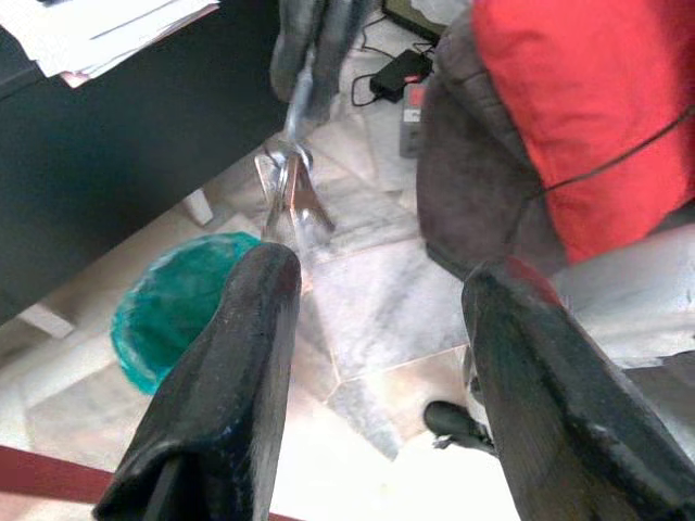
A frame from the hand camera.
What's the distance between the surface at (392, 454) and the surface at (188, 221) (inches)? Reply in plain English.
Answer:
Around 26.8 inches.
What's the distance between the surface at (64, 365) and the surface at (614, 288) (inches)? Reply in plain English.
Answer:
Around 37.8 inches.
What's the distance between the surface at (188, 23) and the surface at (29, 442) (inches)? Reply in plain English.
Answer:
Around 30.9 inches.
Is it the surface at (392, 454) or the surface at (188, 23) that's farther from the camera? Reply in plain English.
Answer:
Probably the surface at (392, 454).
By what amount is the surface at (188, 221) deeper than the surface at (29, 442) (inches)? Reply in plain English.
Answer:
About 8.8 inches.
